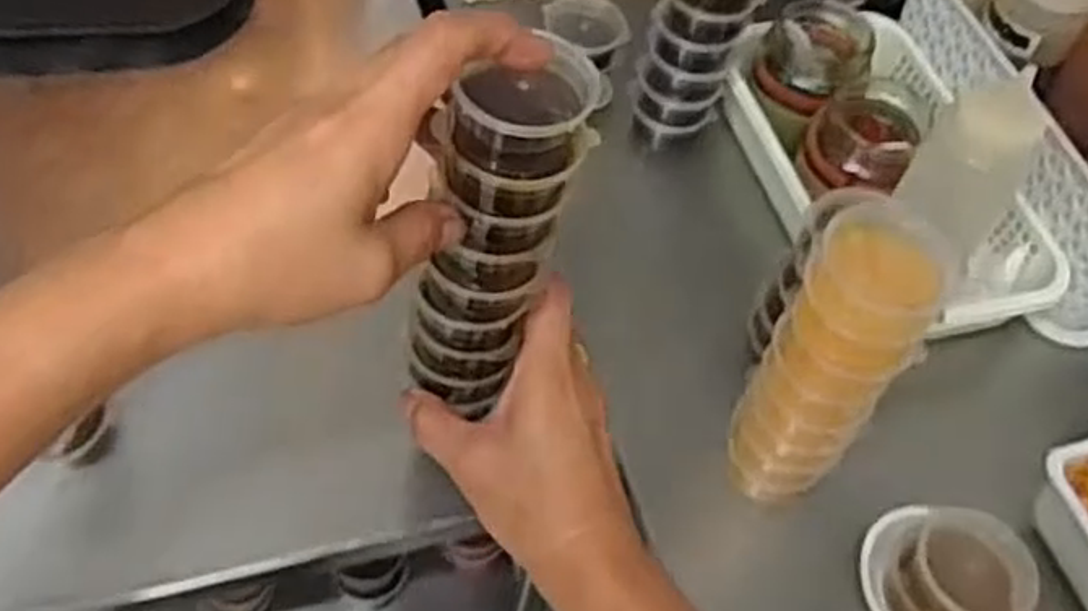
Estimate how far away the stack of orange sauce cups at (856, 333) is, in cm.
49.1
